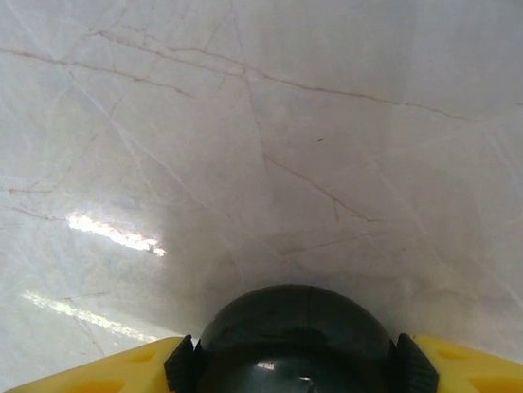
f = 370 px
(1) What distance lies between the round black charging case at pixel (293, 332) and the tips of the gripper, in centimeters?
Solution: 1.9
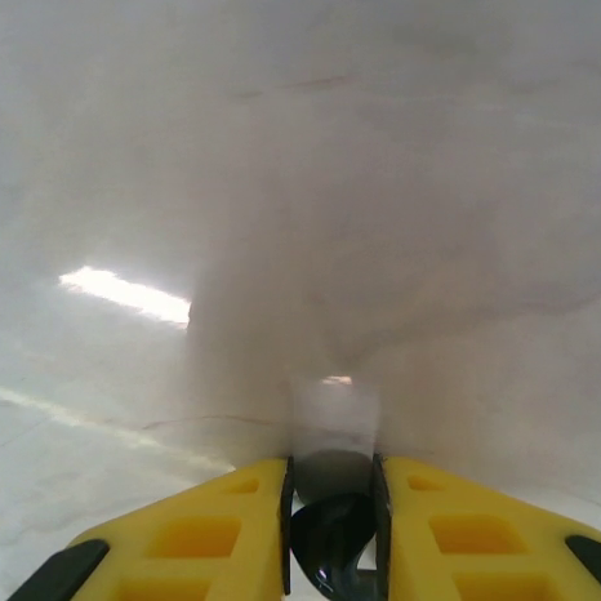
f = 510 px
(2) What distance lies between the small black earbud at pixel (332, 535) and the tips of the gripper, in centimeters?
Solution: 0.9
